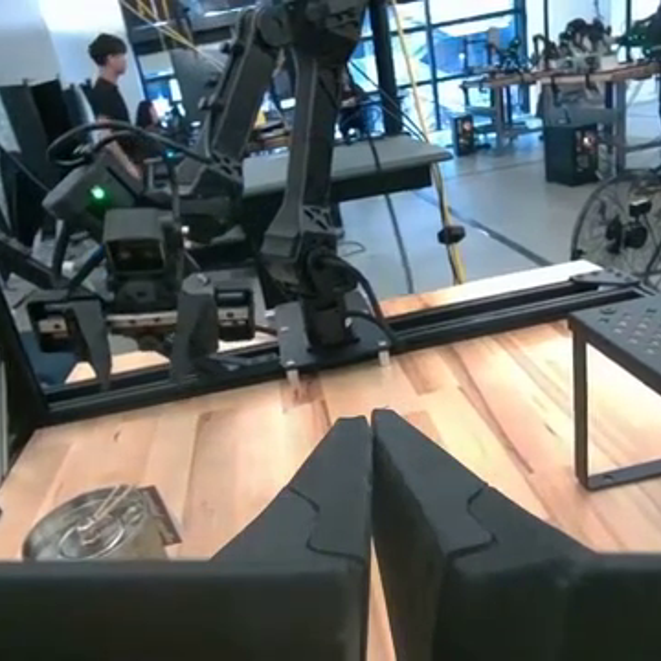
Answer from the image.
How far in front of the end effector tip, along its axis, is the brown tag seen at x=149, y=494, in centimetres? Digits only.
23.1

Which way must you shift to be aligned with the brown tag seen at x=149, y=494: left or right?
left

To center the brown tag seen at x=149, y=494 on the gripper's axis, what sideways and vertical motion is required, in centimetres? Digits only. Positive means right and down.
(-11.9, 17.9)

